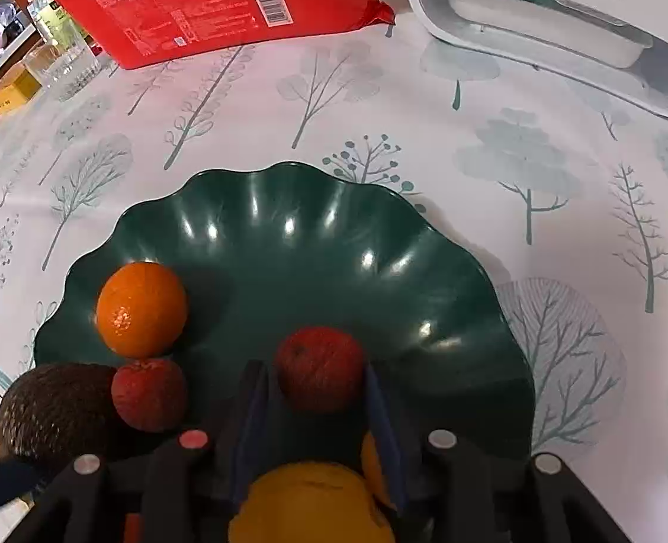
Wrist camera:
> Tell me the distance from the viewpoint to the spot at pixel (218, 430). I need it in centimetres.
8.0
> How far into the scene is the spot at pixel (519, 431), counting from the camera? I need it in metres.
0.105
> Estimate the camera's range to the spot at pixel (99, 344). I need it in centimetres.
16.0
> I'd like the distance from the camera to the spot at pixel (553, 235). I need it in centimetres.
15.6
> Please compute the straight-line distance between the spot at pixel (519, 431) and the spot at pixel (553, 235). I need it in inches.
3.9
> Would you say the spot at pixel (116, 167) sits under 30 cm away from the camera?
yes
